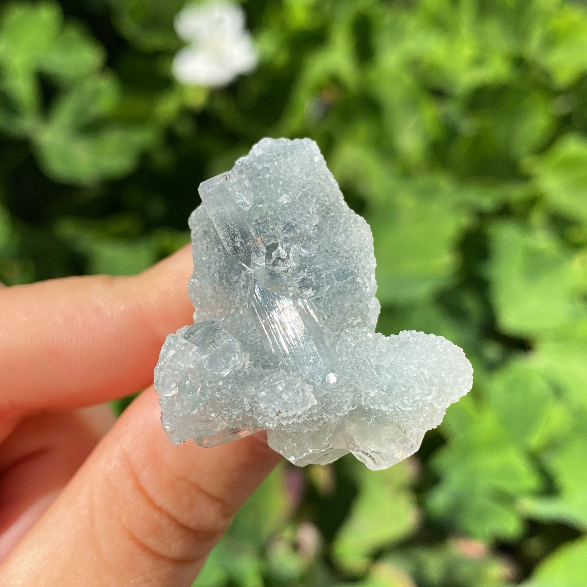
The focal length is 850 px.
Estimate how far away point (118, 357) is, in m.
0.118
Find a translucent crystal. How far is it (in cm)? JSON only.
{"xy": [296, 324], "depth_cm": 10.1}
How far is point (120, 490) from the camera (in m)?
0.107
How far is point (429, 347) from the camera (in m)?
0.098
